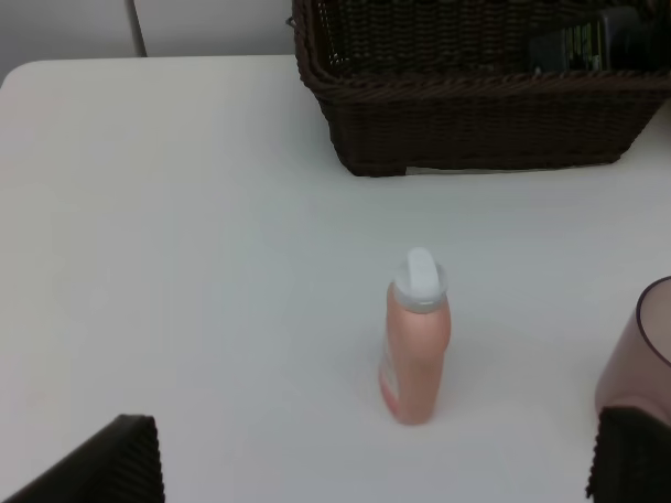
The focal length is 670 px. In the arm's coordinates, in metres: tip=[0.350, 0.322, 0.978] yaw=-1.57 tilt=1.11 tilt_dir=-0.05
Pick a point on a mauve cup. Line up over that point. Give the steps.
Mauve cup: at (655, 370)
Where the gripper would land: below the image
Offset right in the image ≈ 0.160 m
Offset up in the image ≈ 0.118 m
Image right, in the arm's axes = (cos(yaw), sin(yaw)) = (cos(-1.57), sin(-1.57)) = (0.001, -1.000)
Image up, in the arm's axes = (-sin(yaw), cos(yaw)) = (1.000, 0.001)
Move = offset right × image right + offset up × image up = 0.160 × (0.001, -1.000) + 0.118 × (1.000, 0.001) = (0.118, -0.160) m
New position = tip + move = (0.350, 0.322) + (0.118, -0.160) = (0.468, 0.162) m
Length of the move = √(0.118² + (-0.160)²) = 0.199 m
Lined up already (within 0.02 m)? 0.199 ≥ 0.02, so no
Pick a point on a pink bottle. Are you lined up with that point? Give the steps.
Pink bottle: at (417, 341)
Where the gripper would land: below the image
Offset right in the image ≈ 0.045 m
Offset up in the image ≈ 0.135 m
Image right, in the arm's axes = (cos(yaw), sin(yaw)) = (cos(-1.57), sin(-1.57)) = (0.001, -1.000)
Image up, in the arm's axes = (-sin(yaw), cos(yaw)) = (1.000, 0.001)
Move = offset right × image right + offset up × image up = 0.045 × (0.001, -1.000) + 0.135 × (1.000, 0.001) = (0.135, -0.045) m
New position = tip + move = (0.350, 0.322) + (0.135, -0.045) = (0.485, 0.277) m
Length of the move = √(0.135² + (-0.045)²) = 0.142 m
Lined up (within 0.02 m)? 0.142 ≥ 0.02, so no
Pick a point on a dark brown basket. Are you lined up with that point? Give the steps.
Dark brown basket: at (422, 83)
Where the gripper would land: below the image
Offset right in the image ≈ 0.057 m
Offset up in the image ≈ 0.329 m
Image right, in the arm's axes = (cos(yaw), sin(yaw)) = (cos(-1.57), sin(-1.57)) = (0.001, -1.000)
Image up, in the arm's axes = (-sin(yaw), cos(yaw)) = (1.000, 0.001)
Move = offset right × image right + offset up × image up = 0.057 × (0.001, -1.000) + 0.329 × (1.000, 0.001) = (0.329, -0.057) m
New position = tip + move = (0.350, 0.322) + (0.329, -0.057) = (0.679, 0.265) m
Length of the move = √(0.329² + (-0.057)²) = 0.334 m
Lined up (within 0.02 m)? 0.334 ≥ 0.02, so no
